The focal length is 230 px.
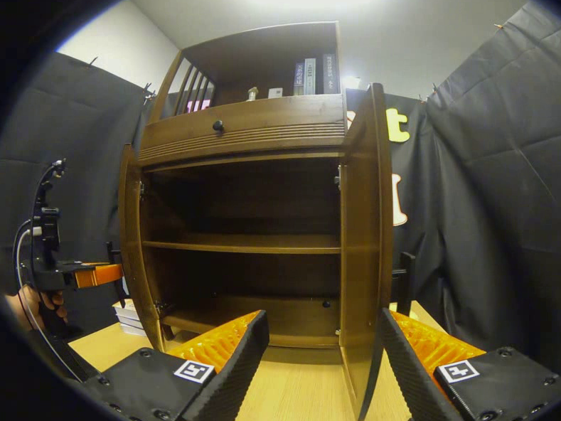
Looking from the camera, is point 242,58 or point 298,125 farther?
point 242,58

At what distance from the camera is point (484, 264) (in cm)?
62.6

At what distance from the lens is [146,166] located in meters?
0.549

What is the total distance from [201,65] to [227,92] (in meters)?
0.205

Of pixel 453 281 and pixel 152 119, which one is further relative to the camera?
pixel 453 281

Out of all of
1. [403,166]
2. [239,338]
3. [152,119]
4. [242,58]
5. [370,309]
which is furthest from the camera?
[403,166]

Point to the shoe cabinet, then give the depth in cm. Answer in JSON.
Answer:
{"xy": [246, 134], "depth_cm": 48.9}

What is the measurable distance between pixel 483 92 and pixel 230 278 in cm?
140.4

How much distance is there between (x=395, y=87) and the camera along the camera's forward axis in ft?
4.064

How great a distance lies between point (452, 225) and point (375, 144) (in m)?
0.979

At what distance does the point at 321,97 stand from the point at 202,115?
0.978 ft

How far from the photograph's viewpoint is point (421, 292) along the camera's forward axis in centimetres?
104.6

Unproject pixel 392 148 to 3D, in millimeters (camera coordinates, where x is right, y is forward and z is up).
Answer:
(625, 1159, 412)

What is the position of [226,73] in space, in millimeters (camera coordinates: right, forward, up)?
(-274, 828, 676)

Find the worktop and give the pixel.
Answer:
[296,397]

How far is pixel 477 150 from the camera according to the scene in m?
0.662

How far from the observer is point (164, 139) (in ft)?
1.759

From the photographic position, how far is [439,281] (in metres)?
0.923

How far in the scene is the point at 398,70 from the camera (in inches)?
47.31
